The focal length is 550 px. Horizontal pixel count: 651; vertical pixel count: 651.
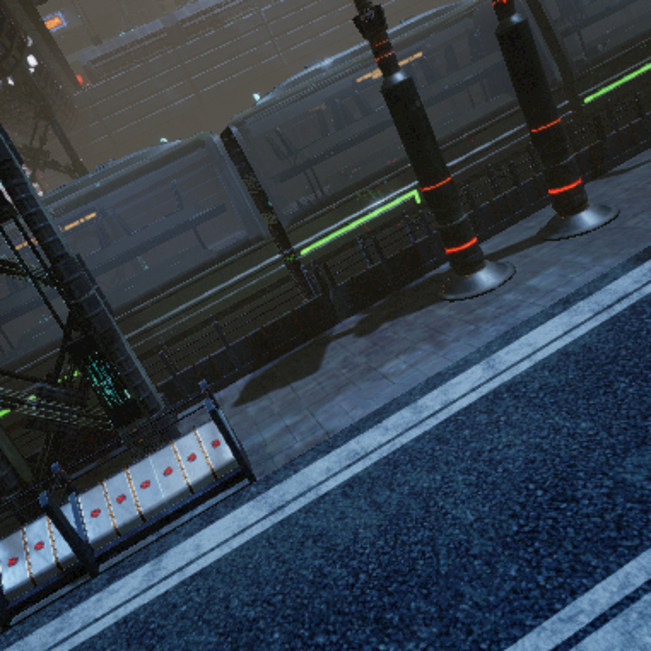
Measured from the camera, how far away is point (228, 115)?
34.3 m

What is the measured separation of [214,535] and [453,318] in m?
5.13

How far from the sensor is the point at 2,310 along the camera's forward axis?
11122mm

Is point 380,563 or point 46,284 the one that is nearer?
point 380,563

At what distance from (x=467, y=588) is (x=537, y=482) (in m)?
1.27

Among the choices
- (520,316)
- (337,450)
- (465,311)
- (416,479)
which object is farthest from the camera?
(465,311)

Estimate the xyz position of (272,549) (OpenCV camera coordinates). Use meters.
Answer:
(-0.59, 2.42, 6.06)

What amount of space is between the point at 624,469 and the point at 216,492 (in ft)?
16.0

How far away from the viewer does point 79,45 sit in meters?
39.2

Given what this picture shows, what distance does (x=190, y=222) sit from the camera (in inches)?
495

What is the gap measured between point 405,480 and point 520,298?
4.20 meters

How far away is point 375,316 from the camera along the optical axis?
11.1 metres

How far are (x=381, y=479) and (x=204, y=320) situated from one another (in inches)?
277

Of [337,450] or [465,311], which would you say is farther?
[465,311]

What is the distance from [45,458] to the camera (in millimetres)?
9764

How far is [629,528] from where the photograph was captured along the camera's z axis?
14.7 ft

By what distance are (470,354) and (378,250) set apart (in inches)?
166

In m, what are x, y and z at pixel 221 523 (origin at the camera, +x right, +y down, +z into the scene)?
(-1.32, 2.46, 6.91)

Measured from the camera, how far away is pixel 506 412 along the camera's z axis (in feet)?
21.1

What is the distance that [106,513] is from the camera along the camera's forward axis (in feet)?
24.4

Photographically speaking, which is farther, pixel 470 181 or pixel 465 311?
pixel 470 181

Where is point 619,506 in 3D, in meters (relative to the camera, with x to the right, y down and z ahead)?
(2.39, 1.46, 4.69)

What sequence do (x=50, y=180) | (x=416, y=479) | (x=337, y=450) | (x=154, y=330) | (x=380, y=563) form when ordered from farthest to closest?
1. (x=50, y=180)
2. (x=154, y=330)
3. (x=337, y=450)
4. (x=416, y=479)
5. (x=380, y=563)
